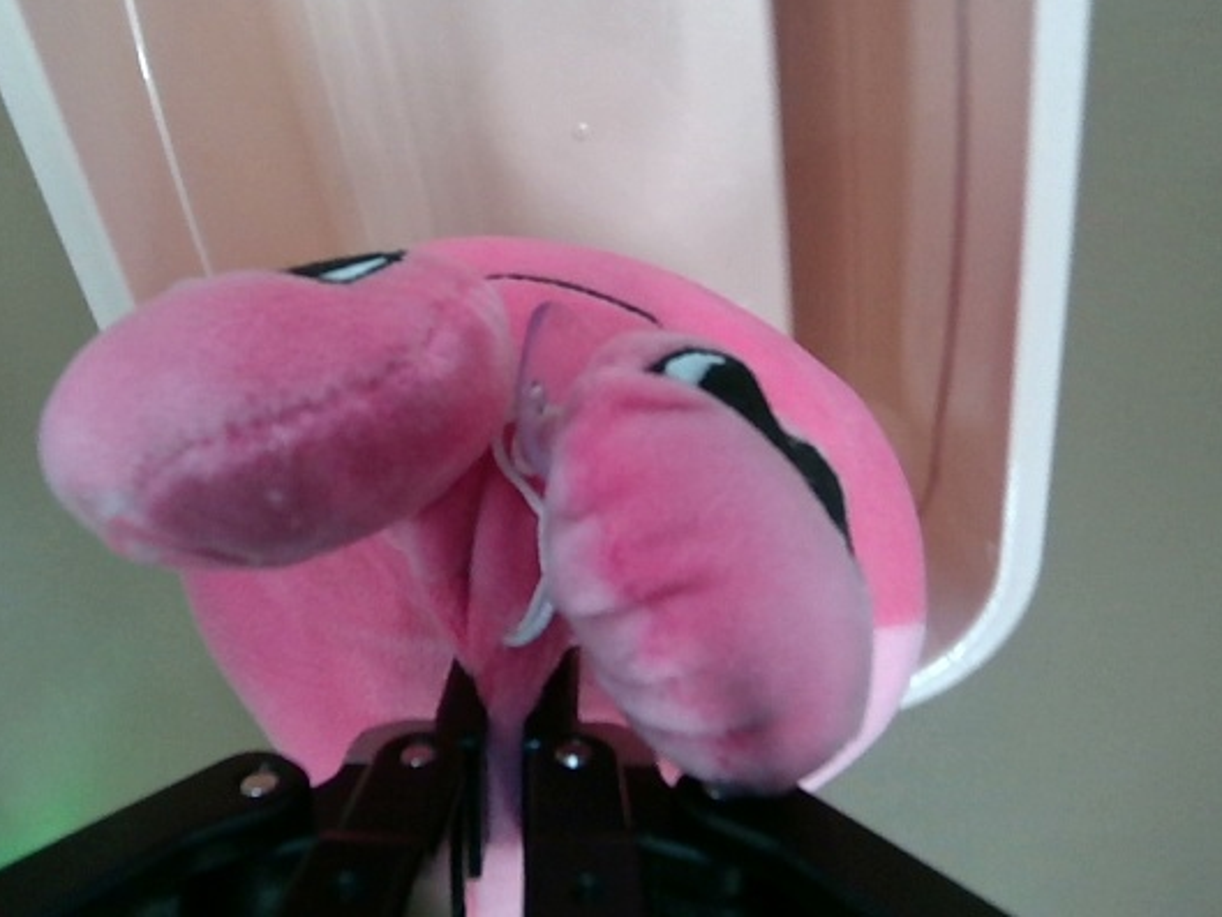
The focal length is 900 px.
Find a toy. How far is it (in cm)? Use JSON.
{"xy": [481, 453], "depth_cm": 13.0}
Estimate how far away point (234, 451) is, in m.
0.105
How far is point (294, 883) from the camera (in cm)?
8.9
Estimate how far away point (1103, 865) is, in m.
0.534
